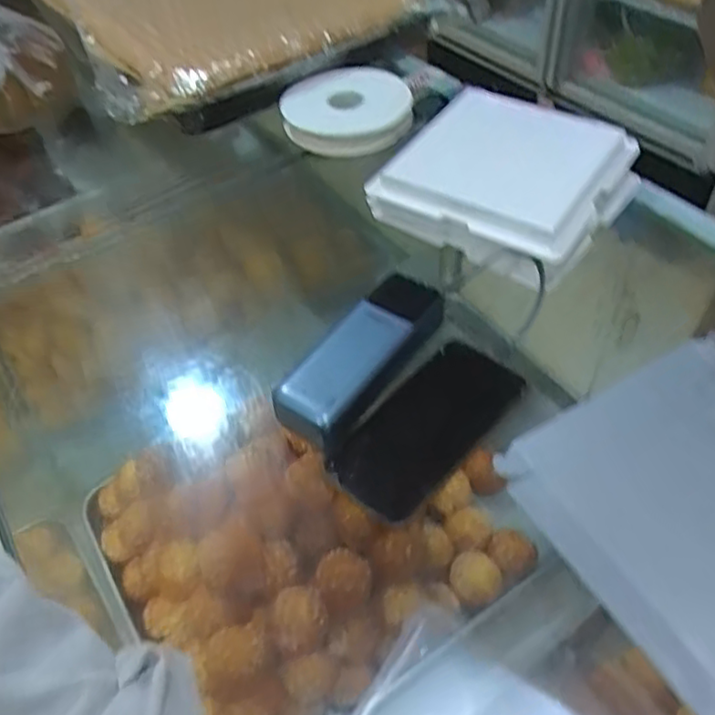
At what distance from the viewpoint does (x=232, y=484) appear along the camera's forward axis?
715 mm

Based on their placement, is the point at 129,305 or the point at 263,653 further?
the point at 129,305

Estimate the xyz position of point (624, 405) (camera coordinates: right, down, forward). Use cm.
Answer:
(19.0, 3.4, 47.8)

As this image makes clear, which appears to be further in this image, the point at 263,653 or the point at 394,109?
the point at 394,109

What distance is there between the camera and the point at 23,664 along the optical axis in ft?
0.882

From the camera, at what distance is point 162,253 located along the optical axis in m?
0.837

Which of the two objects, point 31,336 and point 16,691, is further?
point 31,336

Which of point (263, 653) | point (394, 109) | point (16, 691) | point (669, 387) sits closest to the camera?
point (16, 691)

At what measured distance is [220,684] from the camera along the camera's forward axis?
1.976 feet

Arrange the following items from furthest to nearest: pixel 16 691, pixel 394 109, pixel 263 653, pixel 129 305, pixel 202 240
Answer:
pixel 129 305
pixel 202 240
pixel 394 109
pixel 263 653
pixel 16 691

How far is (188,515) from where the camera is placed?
2.317 ft

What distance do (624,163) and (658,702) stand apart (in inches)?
19.27

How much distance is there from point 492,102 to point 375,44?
7.28 inches

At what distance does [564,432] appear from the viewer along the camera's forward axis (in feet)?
1.550

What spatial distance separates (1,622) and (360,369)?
271mm

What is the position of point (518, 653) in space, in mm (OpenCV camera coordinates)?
(160, 295, 669)

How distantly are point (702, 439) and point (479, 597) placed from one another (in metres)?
0.324

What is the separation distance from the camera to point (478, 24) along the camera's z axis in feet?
7.186

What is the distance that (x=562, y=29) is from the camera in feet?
5.979

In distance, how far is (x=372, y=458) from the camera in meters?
0.466

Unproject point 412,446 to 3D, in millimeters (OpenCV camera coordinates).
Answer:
(39, 62, 470)

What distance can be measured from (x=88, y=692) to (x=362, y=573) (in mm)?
399

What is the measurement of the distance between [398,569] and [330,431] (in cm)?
26.1
